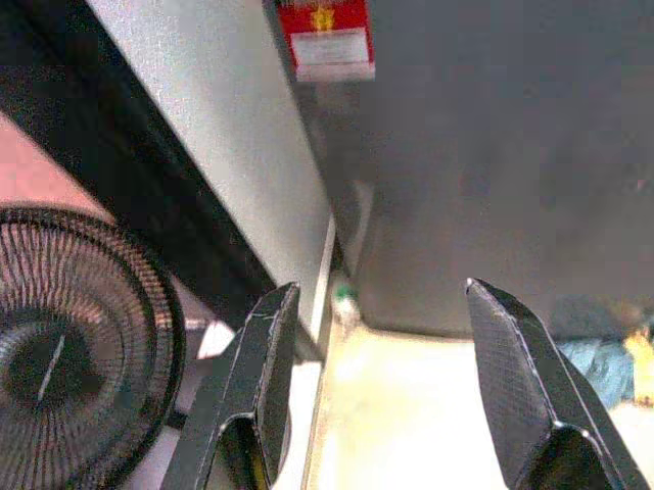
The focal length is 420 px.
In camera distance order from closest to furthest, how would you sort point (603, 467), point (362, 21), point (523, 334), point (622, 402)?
point (603, 467)
point (523, 334)
point (362, 21)
point (622, 402)

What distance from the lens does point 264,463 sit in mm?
77

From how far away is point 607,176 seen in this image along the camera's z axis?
15.61 inches

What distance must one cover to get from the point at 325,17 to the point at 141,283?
0.344 metres

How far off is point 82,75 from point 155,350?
327mm

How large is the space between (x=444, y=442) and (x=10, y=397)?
2.167 ft

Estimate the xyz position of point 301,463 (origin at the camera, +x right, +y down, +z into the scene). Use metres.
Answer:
(-0.052, 0.397, 0.750)

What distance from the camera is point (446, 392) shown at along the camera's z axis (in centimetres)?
80.2

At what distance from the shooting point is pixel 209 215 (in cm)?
43.3

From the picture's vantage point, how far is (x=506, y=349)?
0.086 meters

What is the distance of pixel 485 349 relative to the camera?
3.81 inches

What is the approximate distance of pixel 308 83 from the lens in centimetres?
37.9

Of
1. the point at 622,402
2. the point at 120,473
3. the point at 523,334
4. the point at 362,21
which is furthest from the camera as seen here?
the point at 622,402

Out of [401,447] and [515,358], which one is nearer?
[515,358]

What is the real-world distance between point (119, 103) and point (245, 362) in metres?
0.317

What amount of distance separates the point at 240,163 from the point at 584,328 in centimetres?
57.2

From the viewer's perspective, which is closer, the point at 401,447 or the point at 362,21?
the point at 362,21

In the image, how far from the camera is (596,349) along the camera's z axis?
691mm

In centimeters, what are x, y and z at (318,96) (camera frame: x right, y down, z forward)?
(-1.2, -13.8, 38.7)

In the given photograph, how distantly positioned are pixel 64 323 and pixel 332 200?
0.328 metres

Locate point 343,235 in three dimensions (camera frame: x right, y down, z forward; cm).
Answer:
(1.8, -1.3, 58.6)

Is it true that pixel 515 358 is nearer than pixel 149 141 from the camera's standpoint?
Yes

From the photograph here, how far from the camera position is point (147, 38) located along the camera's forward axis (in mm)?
330
